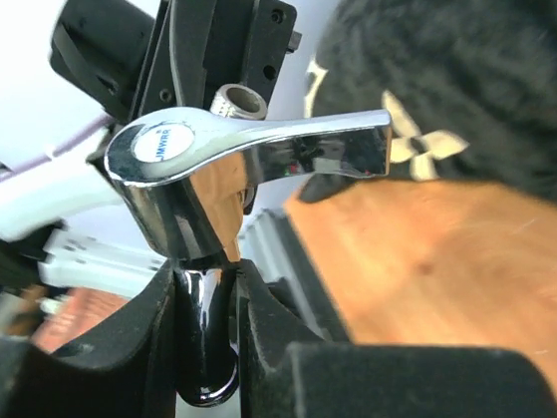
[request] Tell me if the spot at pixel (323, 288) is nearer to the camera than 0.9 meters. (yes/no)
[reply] Yes.
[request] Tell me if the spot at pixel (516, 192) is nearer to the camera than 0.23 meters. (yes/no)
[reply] No.
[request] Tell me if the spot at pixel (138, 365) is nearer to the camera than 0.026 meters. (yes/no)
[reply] No.
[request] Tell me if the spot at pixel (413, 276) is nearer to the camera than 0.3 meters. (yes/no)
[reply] No.
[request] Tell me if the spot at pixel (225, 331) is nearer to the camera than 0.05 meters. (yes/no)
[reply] No.
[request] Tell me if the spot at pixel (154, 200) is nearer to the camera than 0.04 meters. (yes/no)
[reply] No.
